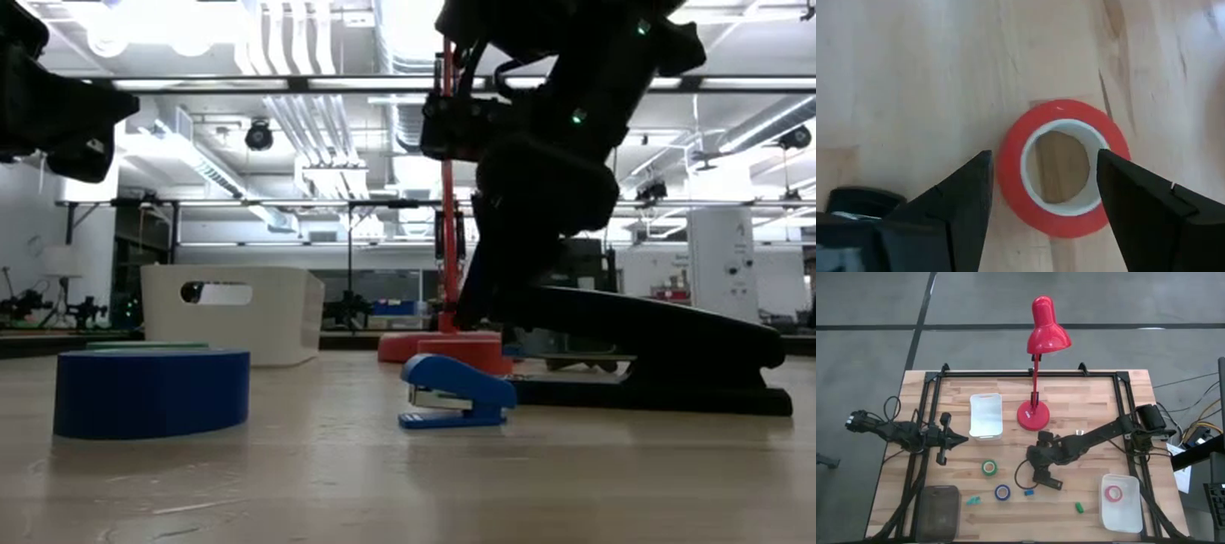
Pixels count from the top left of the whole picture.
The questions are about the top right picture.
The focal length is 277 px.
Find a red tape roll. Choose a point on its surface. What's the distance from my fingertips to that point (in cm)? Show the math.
Where the fingertips would meet: at (1051, 165), depth ≈ 10.9 cm
Red tape roll: at (1062, 168), depth ≈ 14.8 cm
Forward = object depth - fingertip depth = 14.8 - 10.9 = 3.9 cm
Right of the fingertips ≈ 1.0 cm
Down from the fingertips ≈ 0.8 cm
Distance = √(forward² + right² + down²) = √(3.9² + 1.0² + 0.8²) = 4.1 cm
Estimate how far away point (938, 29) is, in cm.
15.2
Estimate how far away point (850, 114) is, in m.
0.14
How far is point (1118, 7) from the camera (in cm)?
17.0
